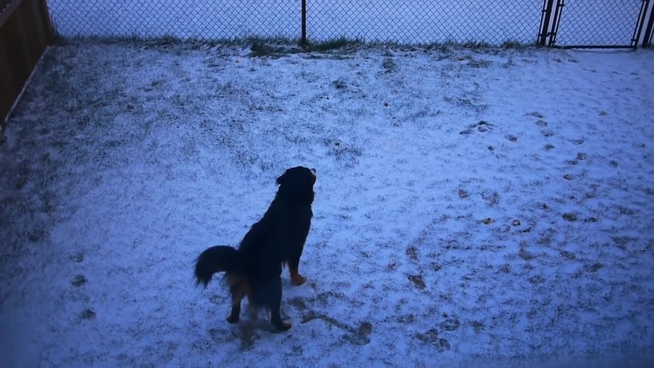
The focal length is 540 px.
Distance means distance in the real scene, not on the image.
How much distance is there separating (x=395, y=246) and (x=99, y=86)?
423 cm

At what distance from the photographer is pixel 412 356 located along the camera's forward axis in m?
3.61

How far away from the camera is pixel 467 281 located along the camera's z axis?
4203 millimetres

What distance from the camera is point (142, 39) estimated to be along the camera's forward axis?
763 centimetres

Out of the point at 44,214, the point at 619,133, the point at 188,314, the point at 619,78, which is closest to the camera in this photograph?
the point at 188,314

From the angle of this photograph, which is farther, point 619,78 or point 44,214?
point 619,78

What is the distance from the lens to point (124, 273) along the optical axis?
4.18 meters

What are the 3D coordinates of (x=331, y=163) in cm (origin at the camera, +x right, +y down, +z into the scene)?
(5, -21, 546)

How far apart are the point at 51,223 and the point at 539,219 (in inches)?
169

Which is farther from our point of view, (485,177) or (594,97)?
(594,97)

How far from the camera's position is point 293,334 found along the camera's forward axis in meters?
3.73

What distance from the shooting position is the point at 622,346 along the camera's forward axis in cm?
371

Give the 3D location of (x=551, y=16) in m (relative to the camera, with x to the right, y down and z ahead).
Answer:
(3.67, -2.75, 8.79)

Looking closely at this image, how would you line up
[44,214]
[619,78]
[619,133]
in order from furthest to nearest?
[619,78]
[619,133]
[44,214]

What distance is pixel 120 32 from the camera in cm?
790

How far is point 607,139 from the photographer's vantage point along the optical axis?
5848 mm

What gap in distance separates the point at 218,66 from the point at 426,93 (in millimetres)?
2747

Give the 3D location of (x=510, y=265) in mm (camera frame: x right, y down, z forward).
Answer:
(1485, 661, 4355)

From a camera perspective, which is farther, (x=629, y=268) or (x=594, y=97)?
(x=594, y=97)

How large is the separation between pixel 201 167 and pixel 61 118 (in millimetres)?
1847

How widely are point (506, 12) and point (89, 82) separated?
268 inches

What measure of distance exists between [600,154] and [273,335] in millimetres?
4002

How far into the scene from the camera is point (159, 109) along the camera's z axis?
6.18 metres
